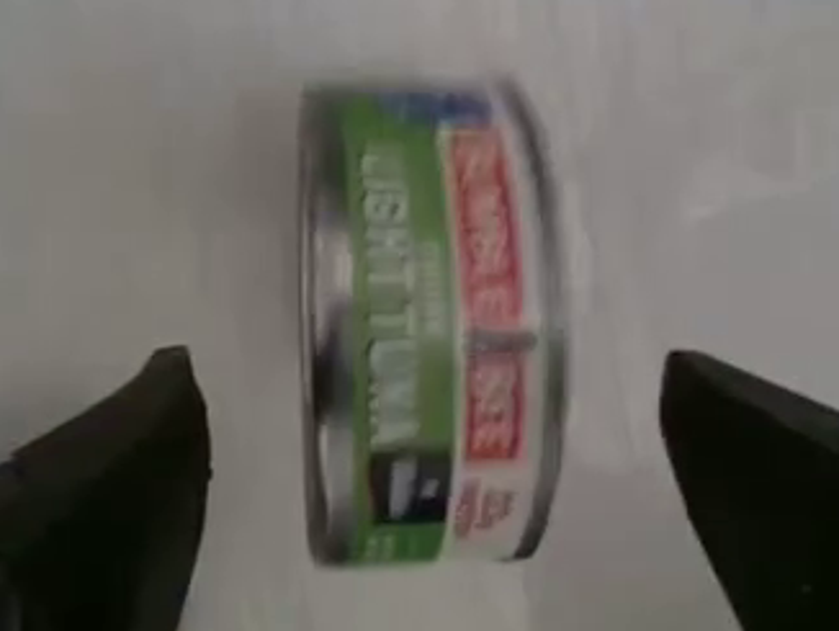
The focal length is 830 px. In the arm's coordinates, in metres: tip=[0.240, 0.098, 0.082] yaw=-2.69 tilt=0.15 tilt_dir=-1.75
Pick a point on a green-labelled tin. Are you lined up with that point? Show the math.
Green-labelled tin: pixel (428, 227)
Spot straight below the gripper: (449, 377)
Error right in the image ≈ -0.002 m
Error up in the image ≈ 0.020 m
Image right, in the arm's axes = (cos(yaw), sin(yaw)) = (cos(-2.69), sin(-2.69)) = (-0.900, -0.436)
Image up, in the arm's axes = (-sin(yaw), cos(yaw)) = (0.436, -0.900)
Move = error right × image right + error up × image up = -0.002 × (-0.900, -0.436) + 0.020 × (0.436, -0.900) = (0.011, -0.017) m
New position = tip + move = (0.240, 0.098) + (0.011, -0.017) = (0.251, 0.081) m
Length of the move = √(0.011² + (-0.017)²) = 0.02025 m
Lined up (within 0.02 m)? 0.02025 ≥ 0.02, so no
